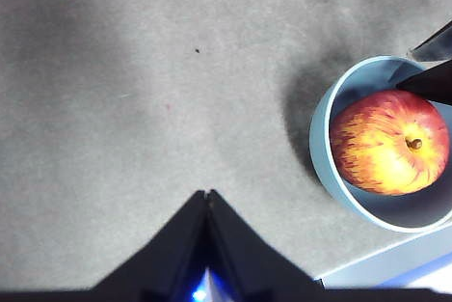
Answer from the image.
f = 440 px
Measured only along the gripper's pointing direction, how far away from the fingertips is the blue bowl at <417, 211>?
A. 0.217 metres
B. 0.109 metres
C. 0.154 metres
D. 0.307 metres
C.
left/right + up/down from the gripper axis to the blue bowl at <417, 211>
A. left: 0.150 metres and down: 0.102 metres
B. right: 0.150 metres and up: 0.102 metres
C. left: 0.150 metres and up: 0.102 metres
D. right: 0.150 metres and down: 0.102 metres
D.
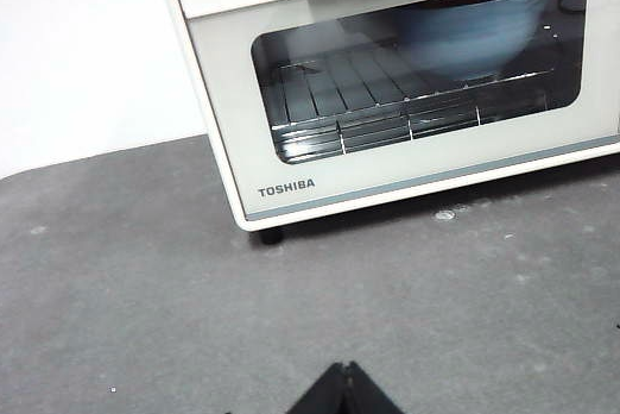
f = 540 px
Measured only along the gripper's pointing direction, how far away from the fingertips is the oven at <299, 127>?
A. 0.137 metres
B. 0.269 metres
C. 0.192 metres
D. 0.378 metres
B.
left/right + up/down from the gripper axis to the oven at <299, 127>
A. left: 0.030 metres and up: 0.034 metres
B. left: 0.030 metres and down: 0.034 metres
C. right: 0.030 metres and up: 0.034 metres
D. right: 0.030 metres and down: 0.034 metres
A.
